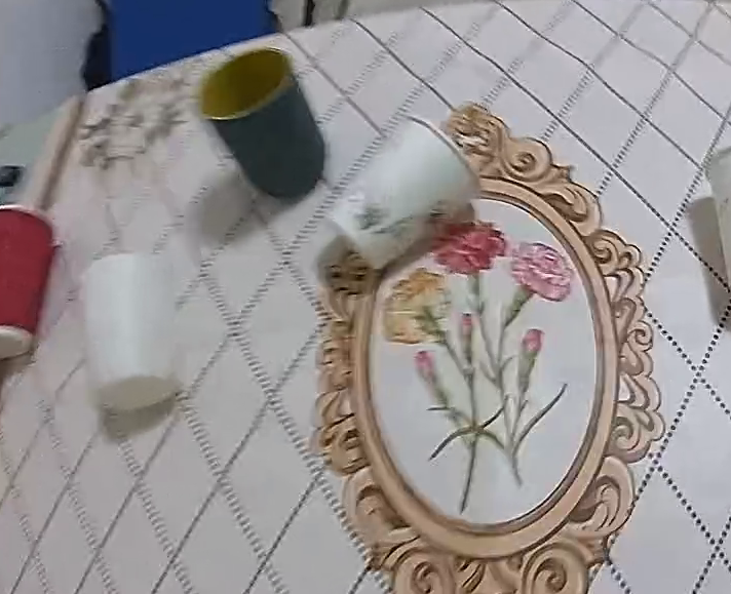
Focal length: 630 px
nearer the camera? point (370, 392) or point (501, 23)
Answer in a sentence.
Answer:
From the camera's viewpoint, the closer of point (370, 392) and point (501, 23) is point (370, 392).
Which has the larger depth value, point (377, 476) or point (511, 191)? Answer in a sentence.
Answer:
Of point (377, 476) and point (511, 191), the one sitting further away is point (511, 191).
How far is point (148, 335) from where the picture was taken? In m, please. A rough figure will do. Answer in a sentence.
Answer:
The estimated depth of point (148, 335) from the camera is 0.41 meters.
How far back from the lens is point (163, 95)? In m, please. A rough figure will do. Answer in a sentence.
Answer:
In this image, the depth of point (163, 95) is roughly 0.60 meters.
